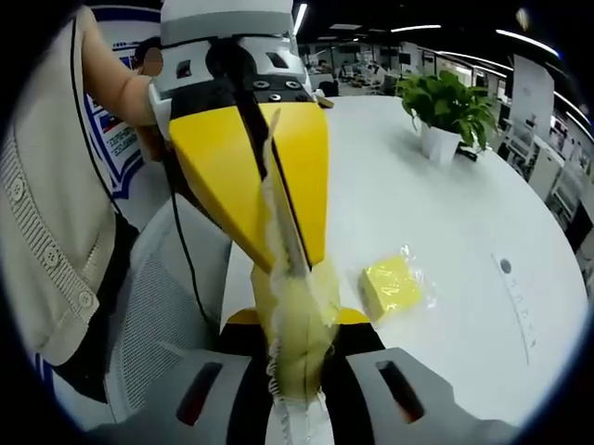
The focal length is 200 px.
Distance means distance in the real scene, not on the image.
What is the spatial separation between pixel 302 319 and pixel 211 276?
351 mm

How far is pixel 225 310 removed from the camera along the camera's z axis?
1.017ft

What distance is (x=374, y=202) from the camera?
0.450 m

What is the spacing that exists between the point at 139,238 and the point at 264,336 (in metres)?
0.306

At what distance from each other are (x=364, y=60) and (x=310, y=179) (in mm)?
6066

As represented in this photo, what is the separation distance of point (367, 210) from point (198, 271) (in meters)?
0.385

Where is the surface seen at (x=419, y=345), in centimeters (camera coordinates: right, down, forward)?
(18.6, 19.3, 21.3)

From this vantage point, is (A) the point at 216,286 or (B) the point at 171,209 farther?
(A) the point at 216,286

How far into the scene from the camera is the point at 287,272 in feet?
0.216

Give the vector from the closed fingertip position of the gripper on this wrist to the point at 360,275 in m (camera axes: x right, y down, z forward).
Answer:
(0.098, 0.043, 0.196)

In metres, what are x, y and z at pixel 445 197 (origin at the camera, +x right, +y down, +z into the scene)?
(0.398, -0.060, 0.422)

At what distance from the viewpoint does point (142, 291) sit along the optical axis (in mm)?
213

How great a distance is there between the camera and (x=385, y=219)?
1.336 ft

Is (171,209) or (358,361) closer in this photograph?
(358,361)

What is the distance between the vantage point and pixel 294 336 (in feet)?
0.211

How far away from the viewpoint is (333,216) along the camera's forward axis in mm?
437

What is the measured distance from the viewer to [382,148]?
644 millimetres

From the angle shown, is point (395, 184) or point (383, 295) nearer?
point (383, 295)

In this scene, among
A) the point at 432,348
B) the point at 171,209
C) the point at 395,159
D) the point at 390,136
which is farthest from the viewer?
the point at 390,136

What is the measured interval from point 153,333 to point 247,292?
0.188m

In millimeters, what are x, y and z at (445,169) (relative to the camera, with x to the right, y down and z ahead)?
(502, -173, 512)

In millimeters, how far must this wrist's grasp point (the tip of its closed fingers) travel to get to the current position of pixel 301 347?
64

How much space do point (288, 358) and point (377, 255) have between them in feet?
1.056

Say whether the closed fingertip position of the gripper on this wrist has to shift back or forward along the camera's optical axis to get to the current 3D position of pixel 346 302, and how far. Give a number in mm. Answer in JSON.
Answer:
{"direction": "forward", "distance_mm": 166}

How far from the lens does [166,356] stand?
195 mm

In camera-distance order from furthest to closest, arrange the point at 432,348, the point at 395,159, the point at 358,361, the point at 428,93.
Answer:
the point at 395,159 > the point at 428,93 > the point at 432,348 > the point at 358,361

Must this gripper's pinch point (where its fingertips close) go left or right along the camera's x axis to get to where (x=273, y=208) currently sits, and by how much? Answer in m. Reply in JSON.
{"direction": "left", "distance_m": 0.019}
